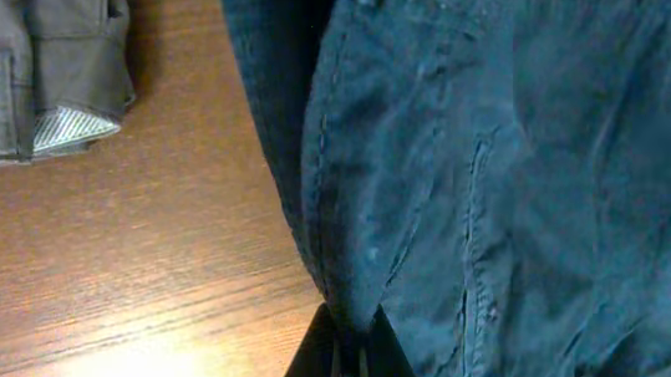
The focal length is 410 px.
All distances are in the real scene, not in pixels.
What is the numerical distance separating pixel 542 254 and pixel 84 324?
0.911 ft

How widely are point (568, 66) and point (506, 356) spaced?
0.601ft

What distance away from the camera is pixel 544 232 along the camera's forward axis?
24.8cm

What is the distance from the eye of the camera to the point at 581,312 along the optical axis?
0.25 metres

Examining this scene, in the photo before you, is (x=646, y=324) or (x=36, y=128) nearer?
(x=36, y=128)

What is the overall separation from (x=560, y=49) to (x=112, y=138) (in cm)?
25.9

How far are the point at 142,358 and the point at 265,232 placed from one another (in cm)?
10.6

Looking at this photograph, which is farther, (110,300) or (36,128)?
(110,300)

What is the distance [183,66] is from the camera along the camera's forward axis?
0.22 m

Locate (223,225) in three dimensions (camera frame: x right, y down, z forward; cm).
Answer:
(-6.4, 2.1, 23.5)

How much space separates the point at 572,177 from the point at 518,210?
41mm

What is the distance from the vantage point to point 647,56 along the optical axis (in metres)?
0.23

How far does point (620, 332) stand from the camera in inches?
10.20

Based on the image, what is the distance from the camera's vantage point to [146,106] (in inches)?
8.71

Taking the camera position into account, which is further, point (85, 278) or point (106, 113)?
point (85, 278)

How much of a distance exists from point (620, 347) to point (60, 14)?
0.38 m

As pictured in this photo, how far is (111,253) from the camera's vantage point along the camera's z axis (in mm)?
233

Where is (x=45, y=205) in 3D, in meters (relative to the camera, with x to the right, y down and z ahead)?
(-0.158, 0.009, 0.227)

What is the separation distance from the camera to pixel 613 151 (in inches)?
9.59

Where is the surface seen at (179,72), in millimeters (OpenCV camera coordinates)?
(-83, -62, 220)

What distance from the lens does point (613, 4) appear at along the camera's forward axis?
223mm
